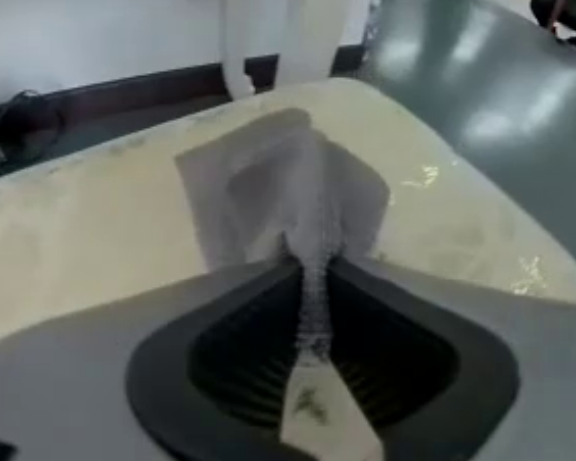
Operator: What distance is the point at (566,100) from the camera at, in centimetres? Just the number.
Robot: 95
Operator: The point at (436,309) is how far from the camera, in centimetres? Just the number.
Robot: 8
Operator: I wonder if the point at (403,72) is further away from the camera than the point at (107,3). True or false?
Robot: True
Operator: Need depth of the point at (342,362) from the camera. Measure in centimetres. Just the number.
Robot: 11
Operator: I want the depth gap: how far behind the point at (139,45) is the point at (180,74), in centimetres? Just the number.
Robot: 9
